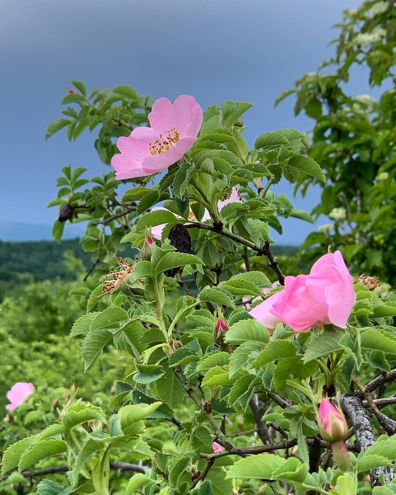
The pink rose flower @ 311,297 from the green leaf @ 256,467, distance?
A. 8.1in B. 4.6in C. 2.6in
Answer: C
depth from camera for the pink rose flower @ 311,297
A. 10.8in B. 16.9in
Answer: A
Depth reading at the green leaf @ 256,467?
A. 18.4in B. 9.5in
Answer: B
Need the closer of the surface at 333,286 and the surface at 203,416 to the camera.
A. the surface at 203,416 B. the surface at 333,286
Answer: B
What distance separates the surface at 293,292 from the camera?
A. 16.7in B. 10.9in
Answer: B
